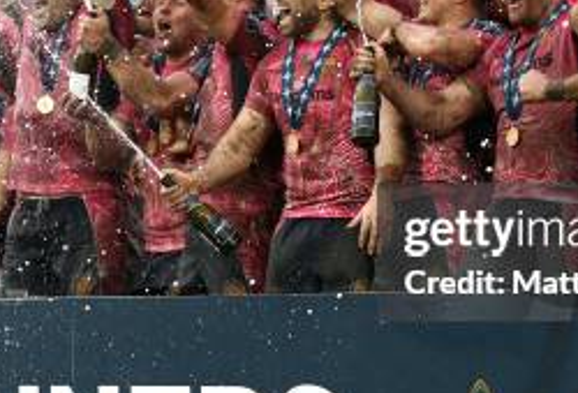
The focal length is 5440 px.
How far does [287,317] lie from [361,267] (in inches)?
18.4

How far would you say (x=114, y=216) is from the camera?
18.0 meters

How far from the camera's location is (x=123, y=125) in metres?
17.6

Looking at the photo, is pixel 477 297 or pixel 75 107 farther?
pixel 75 107

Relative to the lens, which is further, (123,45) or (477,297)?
(123,45)

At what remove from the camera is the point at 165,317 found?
642 inches

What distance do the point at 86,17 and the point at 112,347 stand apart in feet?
4.56

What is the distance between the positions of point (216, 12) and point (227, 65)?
9.1 inches

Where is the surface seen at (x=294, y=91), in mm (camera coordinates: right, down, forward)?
(17, -315, 16279)

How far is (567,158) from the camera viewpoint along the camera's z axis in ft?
49.5

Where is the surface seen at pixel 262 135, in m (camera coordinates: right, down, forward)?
(-0.08, -0.19, 16.55)

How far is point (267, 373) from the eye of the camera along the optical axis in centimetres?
1572

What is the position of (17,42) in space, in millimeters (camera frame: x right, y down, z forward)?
(-917, -519, 18331)

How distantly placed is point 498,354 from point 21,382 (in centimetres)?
270

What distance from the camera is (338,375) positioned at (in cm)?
1533

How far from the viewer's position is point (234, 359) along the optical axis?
1590 cm

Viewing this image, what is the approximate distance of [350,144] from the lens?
1620 centimetres

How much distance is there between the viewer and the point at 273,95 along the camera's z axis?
53.9ft

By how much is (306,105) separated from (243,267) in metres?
0.72

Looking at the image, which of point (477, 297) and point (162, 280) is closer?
point (477, 297)

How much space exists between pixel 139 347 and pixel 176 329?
24 centimetres
